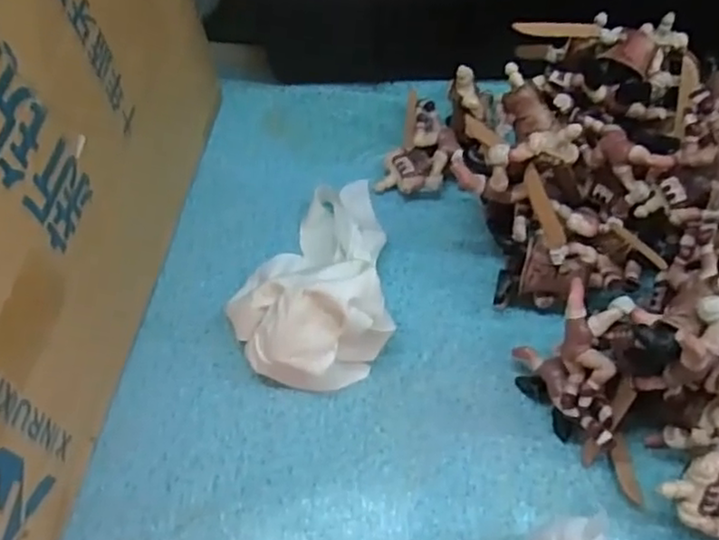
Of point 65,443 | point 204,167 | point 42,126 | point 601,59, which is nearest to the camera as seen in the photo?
point 42,126

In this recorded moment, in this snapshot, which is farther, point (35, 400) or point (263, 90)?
point (263, 90)

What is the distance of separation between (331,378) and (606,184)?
184 mm

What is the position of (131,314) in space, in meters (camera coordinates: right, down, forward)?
(-0.128, 0.025, 0.373)

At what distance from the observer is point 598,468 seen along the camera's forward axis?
1.071ft

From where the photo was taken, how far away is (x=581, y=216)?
0.34 m

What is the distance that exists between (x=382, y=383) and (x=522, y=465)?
82 mm

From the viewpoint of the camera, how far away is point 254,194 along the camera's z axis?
1.418ft

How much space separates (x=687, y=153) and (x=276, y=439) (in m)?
0.25

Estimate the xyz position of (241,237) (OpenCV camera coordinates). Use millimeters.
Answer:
(-74, -20, 415)

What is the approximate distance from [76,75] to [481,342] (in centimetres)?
23.8

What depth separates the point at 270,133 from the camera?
1.498 feet

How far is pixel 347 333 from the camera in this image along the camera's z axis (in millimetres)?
327

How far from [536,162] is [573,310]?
0.07m

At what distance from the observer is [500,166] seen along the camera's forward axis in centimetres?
32.5

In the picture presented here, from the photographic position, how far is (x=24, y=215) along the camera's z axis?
0.26 m

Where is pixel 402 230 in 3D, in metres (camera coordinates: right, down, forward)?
(0.026, -0.024, 0.407)

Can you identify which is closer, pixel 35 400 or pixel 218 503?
pixel 35 400

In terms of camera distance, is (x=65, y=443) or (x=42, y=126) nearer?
(x=42, y=126)

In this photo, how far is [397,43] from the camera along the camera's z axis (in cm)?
42.5

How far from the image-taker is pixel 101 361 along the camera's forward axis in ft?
1.14

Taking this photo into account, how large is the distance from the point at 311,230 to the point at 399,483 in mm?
159

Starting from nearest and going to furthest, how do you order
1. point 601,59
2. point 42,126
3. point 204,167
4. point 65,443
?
point 42,126
point 65,443
point 601,59
point 204,167
